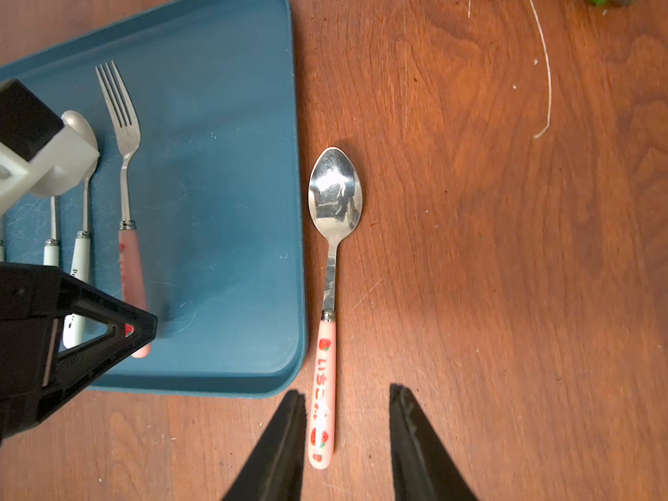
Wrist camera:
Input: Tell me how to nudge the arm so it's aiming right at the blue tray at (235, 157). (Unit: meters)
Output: Shift 0.082 metres left and 0.040 metres up.
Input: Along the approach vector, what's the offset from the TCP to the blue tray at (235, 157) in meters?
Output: I'd say 0.148 metres.
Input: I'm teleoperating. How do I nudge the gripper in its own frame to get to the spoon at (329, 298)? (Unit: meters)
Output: Move the gripper 0.014 metres left, 0.024 metres down and 0.084 metres forward.
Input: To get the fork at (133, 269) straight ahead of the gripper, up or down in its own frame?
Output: To aim directly at the fork at (133, 269), the end effector must shift, in its own frame, down.
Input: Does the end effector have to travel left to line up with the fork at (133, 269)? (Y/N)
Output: Y
